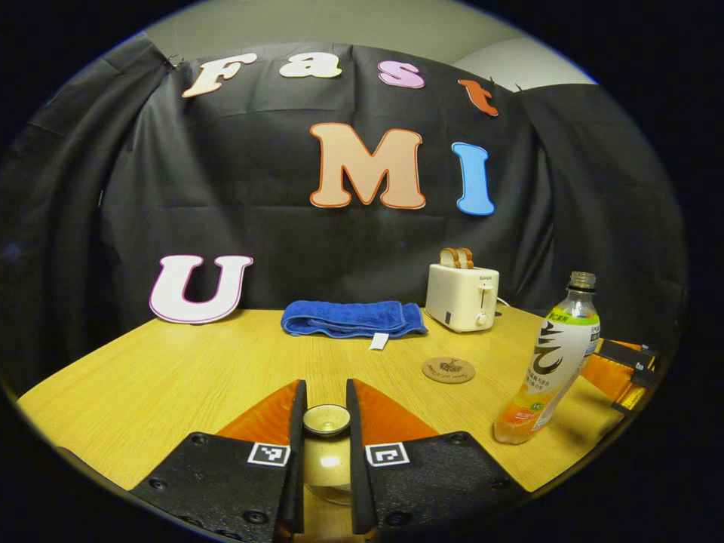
Let me know whether the white toaster at pixel 462,298 is farther from the camera than 800mm. no
Which of these two is further from the camera: the point at 154,218, the round cork coaster at pixel 448,369? the point at 154,218
Quick one: the point at 494,394 nearer the lens than the folded blue towel at pixel 352,317? yes
Is the point at 439,317 nearer to the point the photo was taken from than the point at 460,420? no
